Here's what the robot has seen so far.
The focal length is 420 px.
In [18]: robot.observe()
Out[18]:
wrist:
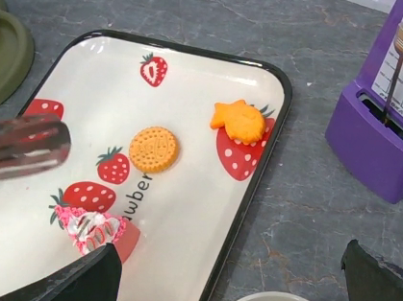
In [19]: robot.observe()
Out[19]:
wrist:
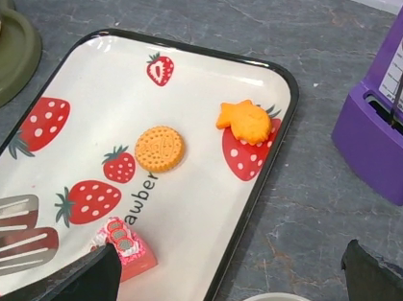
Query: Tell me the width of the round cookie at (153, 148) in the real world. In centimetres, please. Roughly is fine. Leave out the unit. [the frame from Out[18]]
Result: 5
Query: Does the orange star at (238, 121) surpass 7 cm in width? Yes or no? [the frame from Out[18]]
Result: no
